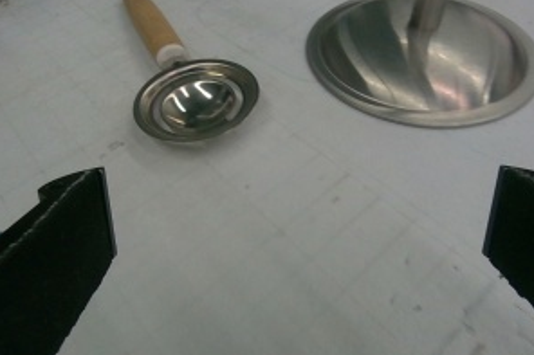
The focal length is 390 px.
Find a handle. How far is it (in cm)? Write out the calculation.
Pixel: (161, 40)
Edge pixels: (139, 33), (165, 16)
Apparent size = sqrt((165 - 139)**2 + (33 - 16)**2) = 31 px
Actual size ~ 2.2 cm
Distance = focal length * actual size / apparent size = 390 * 2.2 / 31 = 27.7 cm
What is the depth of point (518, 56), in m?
0.241
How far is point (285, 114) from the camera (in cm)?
23.1
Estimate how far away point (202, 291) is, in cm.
16.7
